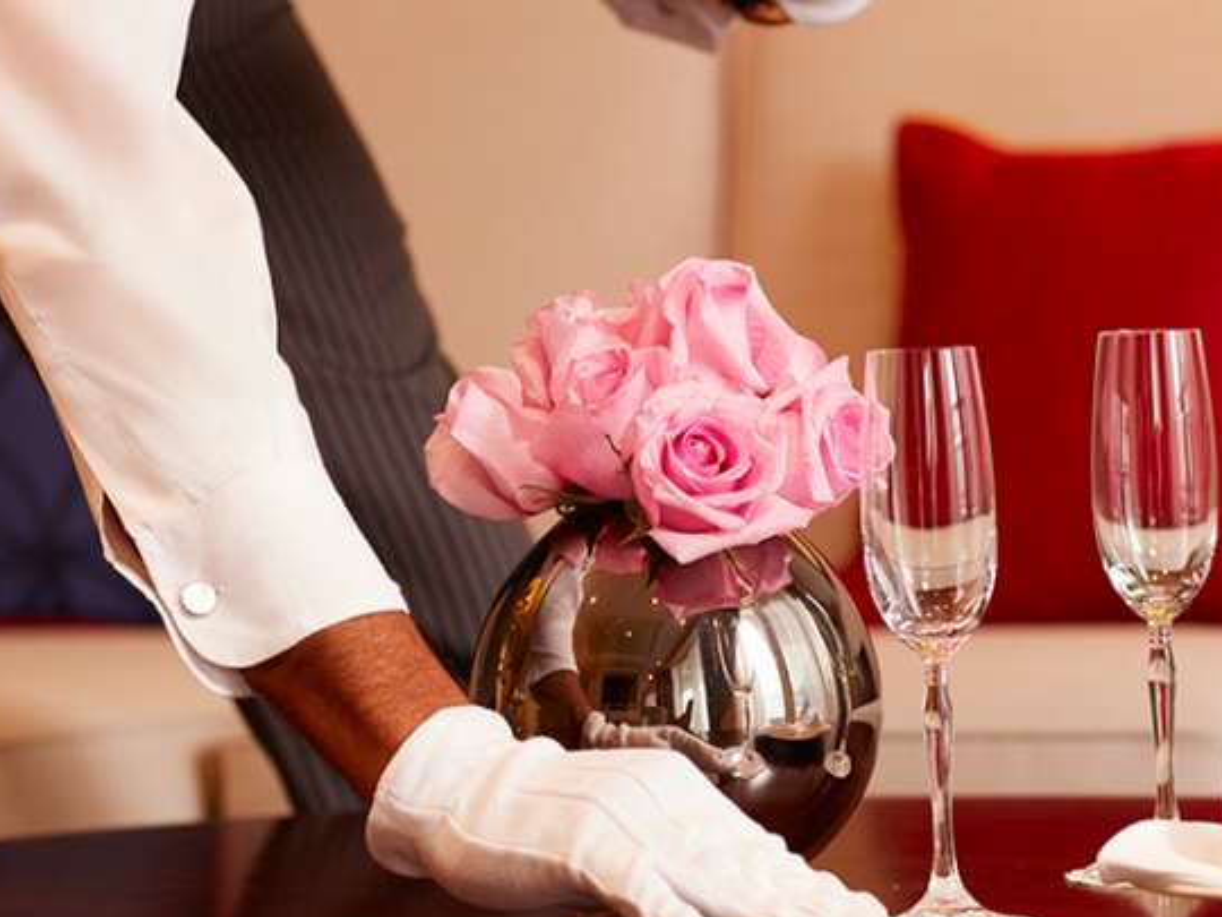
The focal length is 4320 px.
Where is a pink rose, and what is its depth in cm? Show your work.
Location: (584, 390)
Opposite edges: (575, 295), (600, 496)
Size in pixels = √((600 − 575)² + (496 − 295)²) = 203 px
Real size ≈ 8.4 cm
Depth = focal length × real size / size in pixels = 4320 × 8.4 / 203 = 178.8 cm
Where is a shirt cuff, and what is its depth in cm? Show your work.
Location: (252, 569)
Opposite edges: (132, 583), (374, 553)
Size in pixels = √((374 − 132)² + (583 − 553)²) = 244 px
Real size ≈ 10.5 cm
Depth = focal length × real size / size in pixels = 4320 × 10.5 / 244 = 185.9 cm
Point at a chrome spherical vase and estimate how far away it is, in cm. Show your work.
Location: (693, 669)
Opposite edges: (498, 596), (874, 732)
Size in pixels = √((874 − 498)² + (732 − 596)²) = 400 px
Real size ≈ 16.7 cm
Depth = focal length × real size / size in pixels = 4320 × 16.7 / 400 = 180.4 cm
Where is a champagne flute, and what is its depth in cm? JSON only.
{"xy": [933, 587], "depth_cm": 168.2}
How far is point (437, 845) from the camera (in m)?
1.706
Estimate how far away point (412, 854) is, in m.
1.736
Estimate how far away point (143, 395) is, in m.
1.864
